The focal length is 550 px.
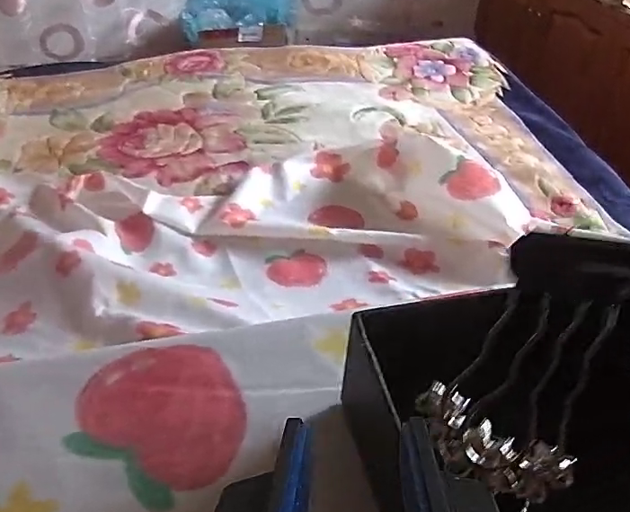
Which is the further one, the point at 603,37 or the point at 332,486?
the point at 603,37

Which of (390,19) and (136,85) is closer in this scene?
(136,85)

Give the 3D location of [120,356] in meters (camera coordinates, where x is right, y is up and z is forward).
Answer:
(-0.094, -0.047, 0.252)

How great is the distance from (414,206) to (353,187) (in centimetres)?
11.6

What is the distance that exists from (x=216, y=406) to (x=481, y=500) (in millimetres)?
166

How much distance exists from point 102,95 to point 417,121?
665mm

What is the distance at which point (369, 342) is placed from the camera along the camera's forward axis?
209 millimetres

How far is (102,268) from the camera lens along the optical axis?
550 mm

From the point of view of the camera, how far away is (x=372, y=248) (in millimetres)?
736

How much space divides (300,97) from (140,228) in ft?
1.710

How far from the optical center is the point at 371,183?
0.855 meters

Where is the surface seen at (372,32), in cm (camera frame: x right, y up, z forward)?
(20.7, 85.6, 198.7)

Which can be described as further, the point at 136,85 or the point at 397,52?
the point at 397,52

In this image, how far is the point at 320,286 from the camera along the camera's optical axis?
0.673 meters

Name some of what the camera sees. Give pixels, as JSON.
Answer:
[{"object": "metal hair comb", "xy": [490, 452]}]

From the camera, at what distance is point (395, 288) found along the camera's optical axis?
25.99 inches

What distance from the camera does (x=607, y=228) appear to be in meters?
0.852

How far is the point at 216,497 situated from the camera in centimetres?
20.2
